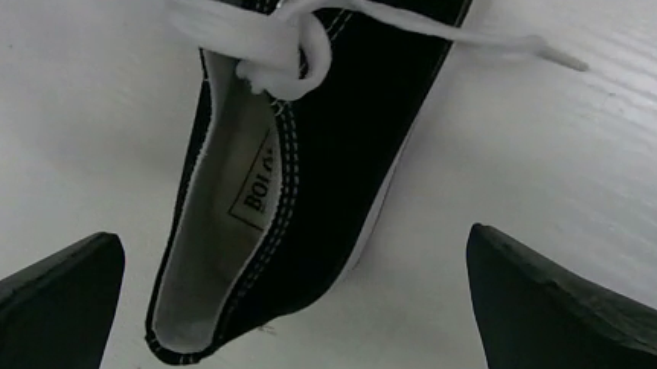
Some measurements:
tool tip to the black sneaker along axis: 3.6 cm
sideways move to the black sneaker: Right by 0.6 cm
